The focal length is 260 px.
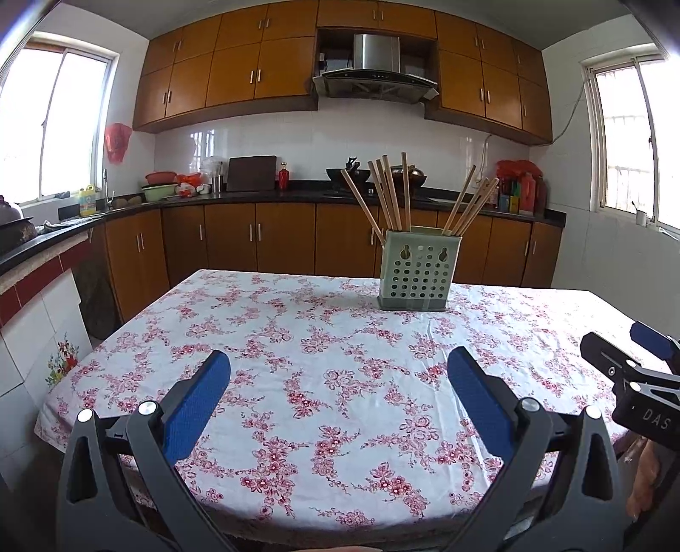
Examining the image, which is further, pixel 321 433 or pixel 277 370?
pixel 277 370

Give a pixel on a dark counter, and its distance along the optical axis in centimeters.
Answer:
[255,195], 151.7 centimeters

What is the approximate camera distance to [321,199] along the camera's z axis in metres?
1.48

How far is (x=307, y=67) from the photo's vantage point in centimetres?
134.7

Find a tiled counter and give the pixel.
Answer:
[38, 297]

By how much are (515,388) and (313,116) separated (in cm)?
212.0

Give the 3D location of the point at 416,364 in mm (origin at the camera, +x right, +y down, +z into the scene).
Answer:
(96, 111, 305)

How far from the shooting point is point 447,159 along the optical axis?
1.87 m

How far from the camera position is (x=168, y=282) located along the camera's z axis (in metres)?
1.66

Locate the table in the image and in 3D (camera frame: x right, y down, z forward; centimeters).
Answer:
(298, 340), at (-5.6, 8.8, 34.7)

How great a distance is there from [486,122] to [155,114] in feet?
8.54

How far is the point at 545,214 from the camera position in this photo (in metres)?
1.66

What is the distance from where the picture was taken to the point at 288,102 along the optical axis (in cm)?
155.4

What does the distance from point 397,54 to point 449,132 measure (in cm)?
78.2

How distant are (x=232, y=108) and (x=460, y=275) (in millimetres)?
2032

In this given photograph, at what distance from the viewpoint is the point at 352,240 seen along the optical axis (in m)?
1.56

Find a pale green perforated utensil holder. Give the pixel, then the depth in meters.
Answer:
(419, 272), 0.424 meters

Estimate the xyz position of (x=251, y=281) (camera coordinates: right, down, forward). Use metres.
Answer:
(-0.185, 0.011, 0.535)

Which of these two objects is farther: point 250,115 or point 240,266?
point 250,115

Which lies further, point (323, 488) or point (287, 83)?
point (287, 83)

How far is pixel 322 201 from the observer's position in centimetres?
147.9
